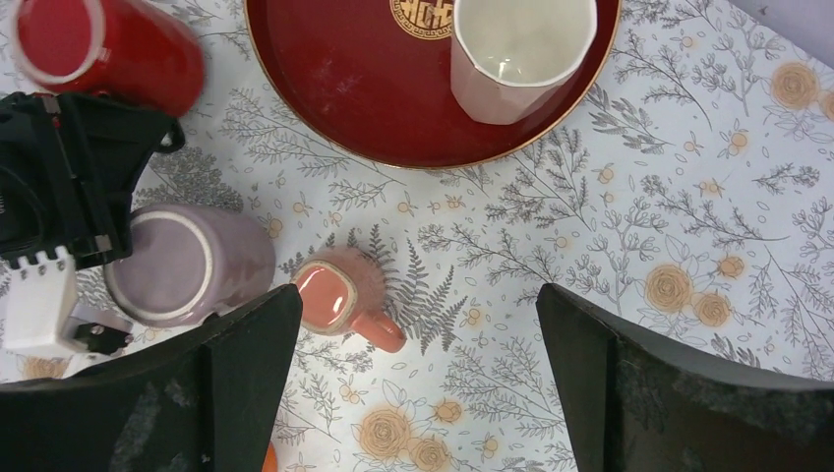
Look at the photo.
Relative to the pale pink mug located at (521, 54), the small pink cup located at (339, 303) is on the left in the image.
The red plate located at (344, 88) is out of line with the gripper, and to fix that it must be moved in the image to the right.
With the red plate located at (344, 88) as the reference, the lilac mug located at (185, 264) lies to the left in the picture.
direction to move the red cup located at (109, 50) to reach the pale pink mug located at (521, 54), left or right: right
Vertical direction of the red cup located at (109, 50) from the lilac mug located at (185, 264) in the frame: up
